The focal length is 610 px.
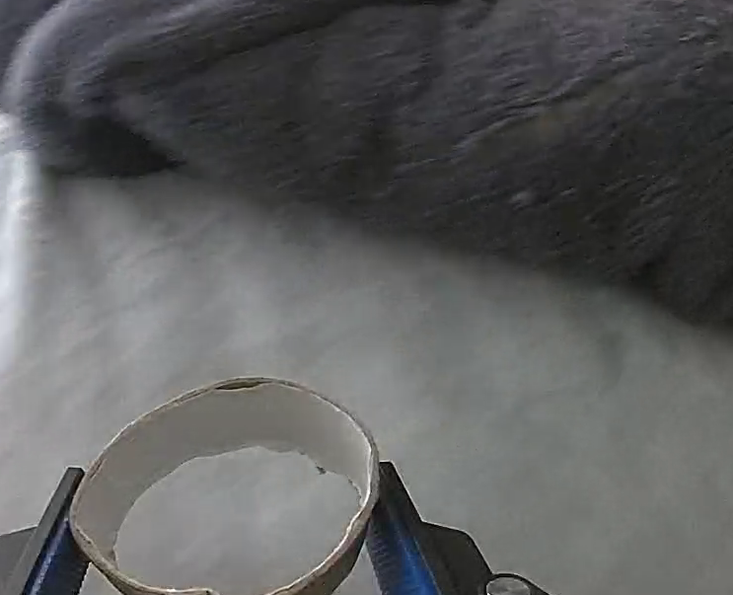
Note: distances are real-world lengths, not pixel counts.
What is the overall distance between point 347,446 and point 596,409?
119 mm

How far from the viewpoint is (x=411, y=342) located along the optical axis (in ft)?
0.706

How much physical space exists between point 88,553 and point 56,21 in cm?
23.3

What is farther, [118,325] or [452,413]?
[118,325]

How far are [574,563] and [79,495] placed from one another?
0.433 feet

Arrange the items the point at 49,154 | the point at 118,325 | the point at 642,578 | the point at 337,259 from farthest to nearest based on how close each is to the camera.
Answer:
the point at 49,154, the point at 337,259, the point at 118,325, the point at 642,578

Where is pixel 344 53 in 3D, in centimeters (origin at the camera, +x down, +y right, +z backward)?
(-8.9, -0.5, -21.0)

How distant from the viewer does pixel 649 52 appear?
0.175m

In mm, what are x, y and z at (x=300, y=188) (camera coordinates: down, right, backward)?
(-44, -26, -244)

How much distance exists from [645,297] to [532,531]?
0.377 ft

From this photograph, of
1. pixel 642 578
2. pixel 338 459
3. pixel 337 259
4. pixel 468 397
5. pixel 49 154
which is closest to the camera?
pixel 338 459

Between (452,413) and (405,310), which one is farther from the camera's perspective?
(405,310)

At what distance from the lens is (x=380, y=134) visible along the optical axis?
214mm

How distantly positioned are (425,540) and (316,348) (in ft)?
0.417

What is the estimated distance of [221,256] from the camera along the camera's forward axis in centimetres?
25.3

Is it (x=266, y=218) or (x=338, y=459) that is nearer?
(x=338, y=459)

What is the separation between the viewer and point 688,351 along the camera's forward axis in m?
0.208

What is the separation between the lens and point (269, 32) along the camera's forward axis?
21.0 cm

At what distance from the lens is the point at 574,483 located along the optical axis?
173 millimetres

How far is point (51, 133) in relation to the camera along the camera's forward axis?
267 mm

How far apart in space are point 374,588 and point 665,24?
0.646ft

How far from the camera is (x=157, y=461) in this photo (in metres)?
0.106

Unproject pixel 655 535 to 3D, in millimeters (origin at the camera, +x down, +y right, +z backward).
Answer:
(68, 91, -158)
